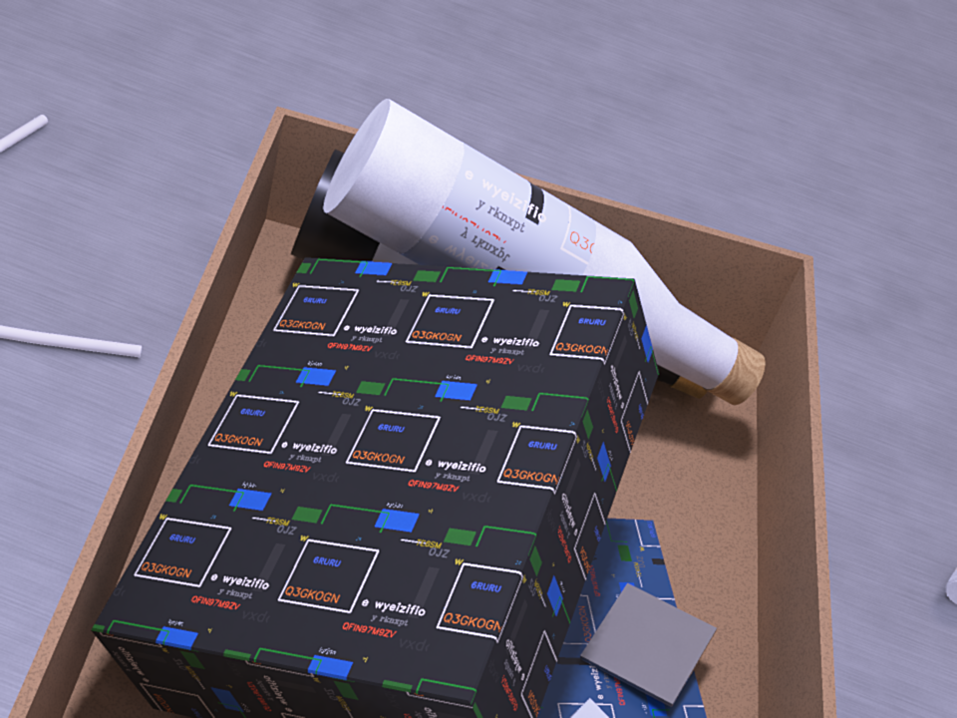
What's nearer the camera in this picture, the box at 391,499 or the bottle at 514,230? the box
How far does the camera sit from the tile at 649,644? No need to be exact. 67 cm
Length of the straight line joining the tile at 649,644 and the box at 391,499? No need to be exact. 16 cm
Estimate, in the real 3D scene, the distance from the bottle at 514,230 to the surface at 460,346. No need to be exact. 9 cm
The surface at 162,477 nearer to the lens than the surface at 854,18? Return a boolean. true
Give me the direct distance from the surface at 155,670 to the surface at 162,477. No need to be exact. 14 cm
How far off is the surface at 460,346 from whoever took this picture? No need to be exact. 62 cm
